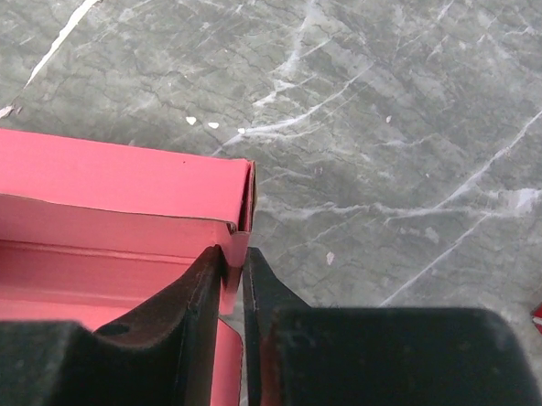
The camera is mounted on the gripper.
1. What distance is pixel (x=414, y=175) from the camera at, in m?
About 0.205 metres.
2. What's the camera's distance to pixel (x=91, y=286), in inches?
It's roughly 6.4 inches from the lens.
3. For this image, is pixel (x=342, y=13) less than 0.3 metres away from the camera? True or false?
true
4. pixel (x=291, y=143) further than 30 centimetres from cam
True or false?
false
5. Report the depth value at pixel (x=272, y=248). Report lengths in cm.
19.0 centimetres or so.
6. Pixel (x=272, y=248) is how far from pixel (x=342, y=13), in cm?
It comes to 12.2 centimetres.
